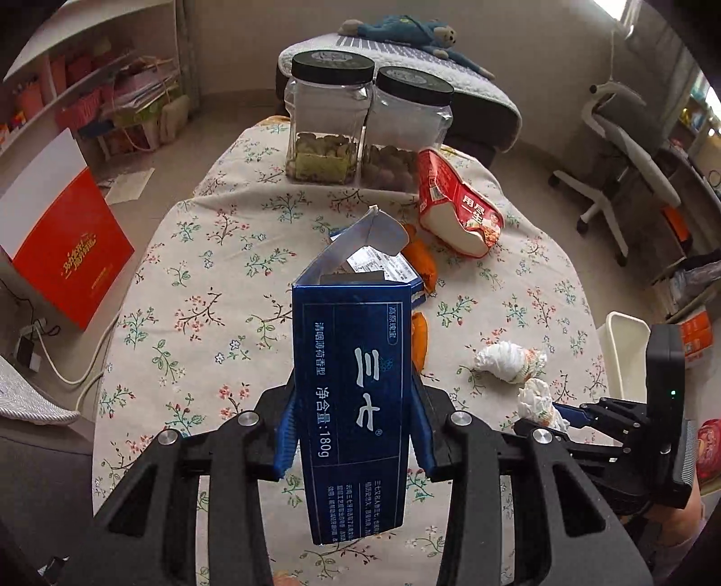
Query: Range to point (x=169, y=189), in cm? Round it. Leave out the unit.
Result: 67
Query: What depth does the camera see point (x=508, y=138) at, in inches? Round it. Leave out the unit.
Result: 20
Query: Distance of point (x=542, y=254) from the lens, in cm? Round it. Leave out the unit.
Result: 35
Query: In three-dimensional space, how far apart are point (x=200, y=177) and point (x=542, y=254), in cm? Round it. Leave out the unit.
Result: 90
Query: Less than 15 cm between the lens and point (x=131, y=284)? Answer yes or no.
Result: No.
